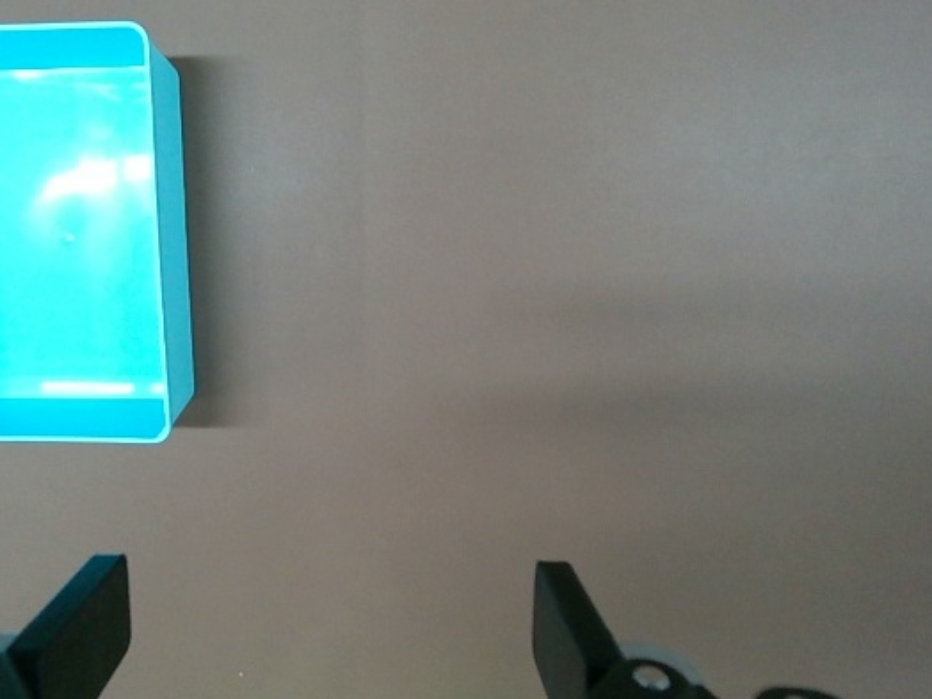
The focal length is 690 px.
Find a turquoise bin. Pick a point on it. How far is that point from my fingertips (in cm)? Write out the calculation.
Where the fingertips would meet: pixel (332, 600), depth ≈ 16.4 cm
Turquoise bin: pixel (16, 164), depth ≈ 62.2 cm
Forward = object depth - fingertip depth = 62.2 - 16.4 = 45.8 cm
Right of the fingertips ≈ -31.6 cm
Down from the fingertips ≈ -22.2 cm
Distance = √(forward² + right² + down²) = √(45.8² + (-31.6)² + (-22.2)²) = 59.9 cm
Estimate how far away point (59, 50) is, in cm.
55.6
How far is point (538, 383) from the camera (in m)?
0.637
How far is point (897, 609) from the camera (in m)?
0.662
